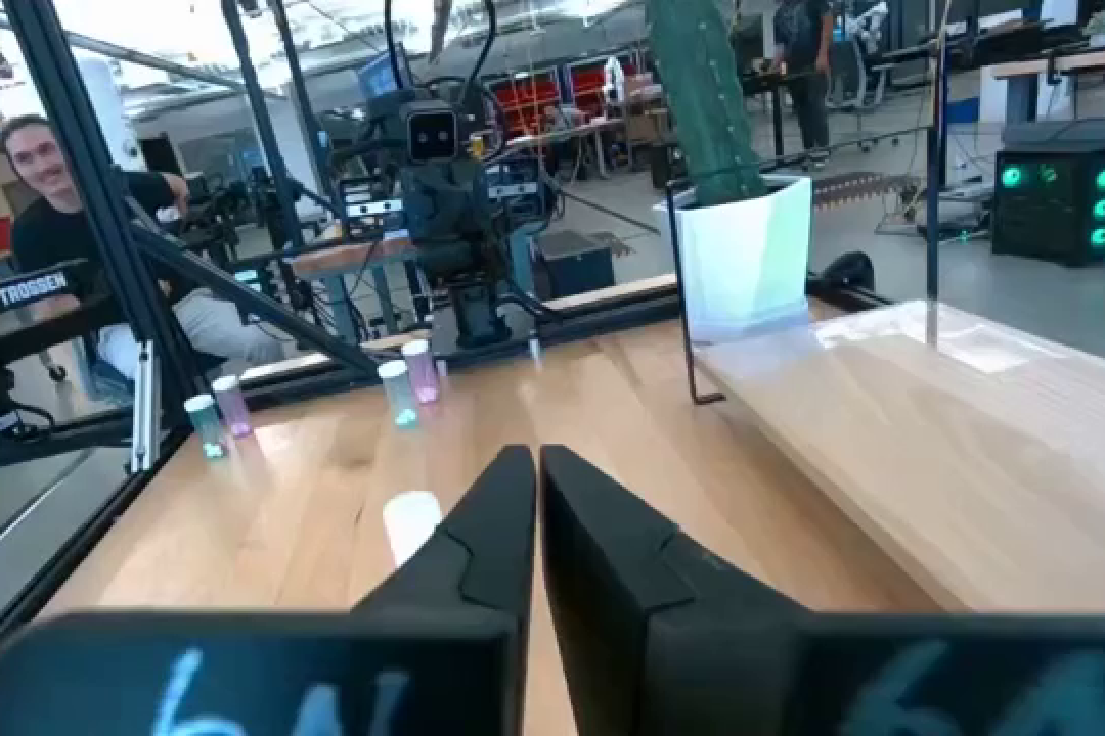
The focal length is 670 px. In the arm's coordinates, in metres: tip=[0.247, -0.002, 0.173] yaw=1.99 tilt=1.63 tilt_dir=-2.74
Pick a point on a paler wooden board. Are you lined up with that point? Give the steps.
Paler wooden board: at (956, 426)
Spot straight below the gripper: below the picture
Offset right in the picture ~ 0.218 m
Offset up in the picture ~ 0.226 m
Picture right, in the arm's axes = (cos(yaw), sin(yaw)) = (cos(1.99), sin(1.99)) = (-0.407, 0.913)
Picture up, in the arm's axes = (-sin(yaw), cos(yaw)) = (-0.913, -0.407)
Move = offset right * picture right + offset up * picture up = 0.218 * (-0.407, 0.913) + 0.226 * (-0.913, -0.407) = (-0.295, 0.107) m
Target = tip + move = (0.247, -0.002) + (-0.295, 0.107) = (-0.048, 0.105) m
Length of the move = sqrt((-0.295)**2 + 0.107**2) = 0.314 m
Lined up (within 0.02 m)? 0.314 >= 0.02, so no
